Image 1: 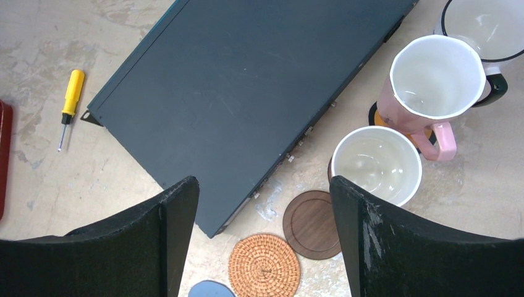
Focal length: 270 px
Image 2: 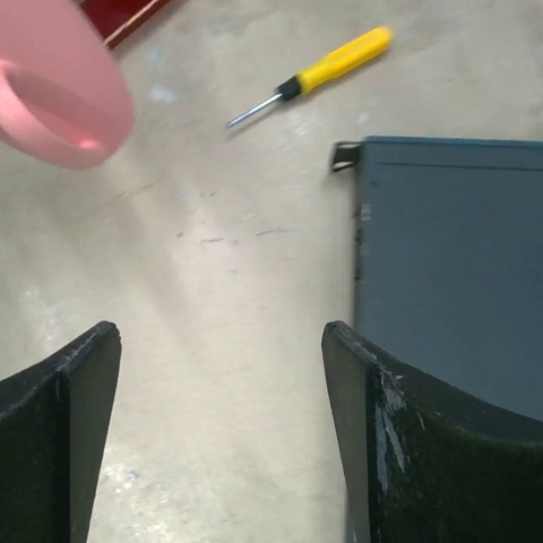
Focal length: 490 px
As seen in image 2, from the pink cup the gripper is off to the right.
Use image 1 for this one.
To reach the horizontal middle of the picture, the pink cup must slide left.
